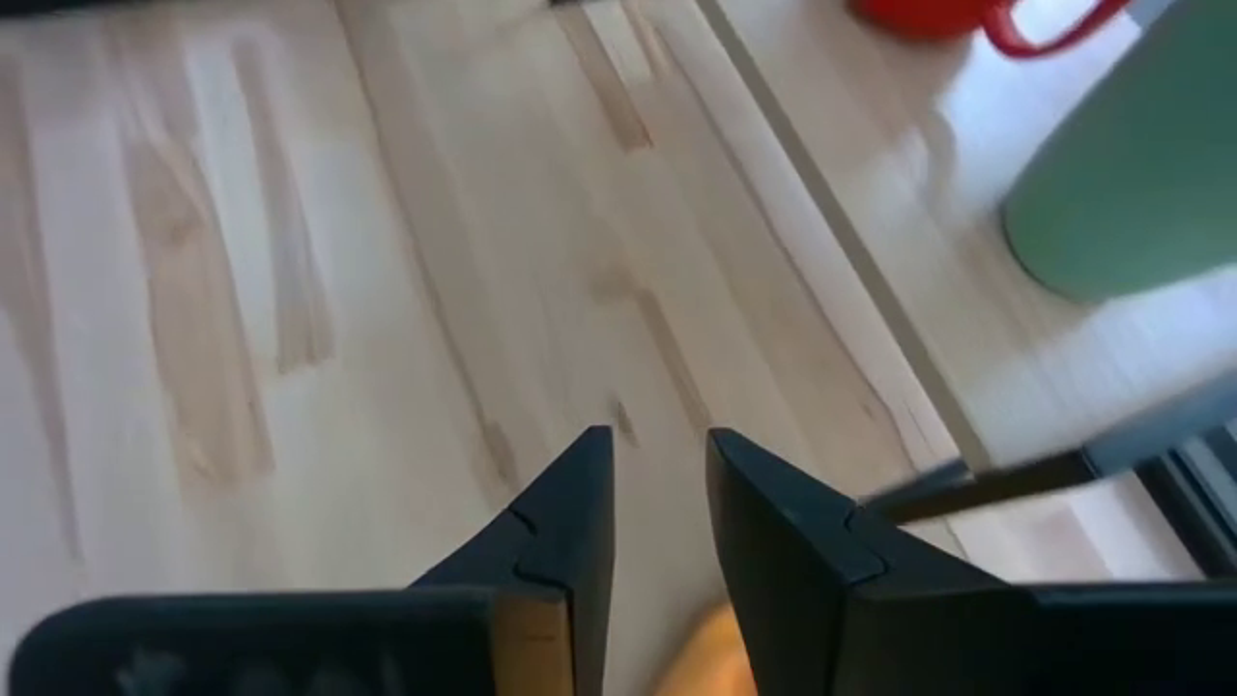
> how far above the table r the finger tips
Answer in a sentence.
I'd estimate 22.3 cm.
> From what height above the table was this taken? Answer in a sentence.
It's 32.9 cm up.
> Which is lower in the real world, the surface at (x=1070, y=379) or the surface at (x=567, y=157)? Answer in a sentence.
The surface at (x=567, y=157) is lower.
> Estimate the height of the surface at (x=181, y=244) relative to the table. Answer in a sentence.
Its height is 0.0 cm.
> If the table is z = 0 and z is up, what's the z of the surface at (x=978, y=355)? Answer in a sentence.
It's 14.7 cm up.
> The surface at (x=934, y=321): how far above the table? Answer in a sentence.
It's 14.6 cm up.
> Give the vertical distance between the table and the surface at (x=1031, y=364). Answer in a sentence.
Its height is 14.7 cm.
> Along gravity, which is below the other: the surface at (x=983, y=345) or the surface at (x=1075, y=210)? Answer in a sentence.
It's the surface at (x=983, y=345).
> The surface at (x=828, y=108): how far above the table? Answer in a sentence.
It's 14.7 cm up.
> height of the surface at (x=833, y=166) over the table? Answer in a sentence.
It's 14.6 cm up.
